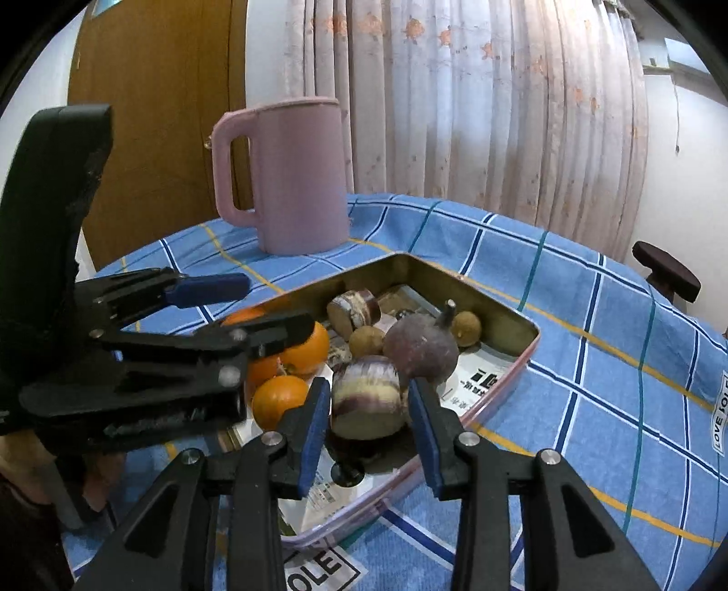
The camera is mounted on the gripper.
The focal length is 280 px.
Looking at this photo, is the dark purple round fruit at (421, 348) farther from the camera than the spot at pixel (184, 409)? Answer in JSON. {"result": true}
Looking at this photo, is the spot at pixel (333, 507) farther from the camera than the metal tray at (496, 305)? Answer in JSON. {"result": false}
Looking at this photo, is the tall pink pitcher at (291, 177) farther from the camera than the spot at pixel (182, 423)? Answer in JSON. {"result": true}
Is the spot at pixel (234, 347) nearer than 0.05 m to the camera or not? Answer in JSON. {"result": false}
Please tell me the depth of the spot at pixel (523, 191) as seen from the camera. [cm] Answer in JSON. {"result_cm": 104.8}
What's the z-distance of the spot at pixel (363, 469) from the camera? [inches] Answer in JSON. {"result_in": 5.4}
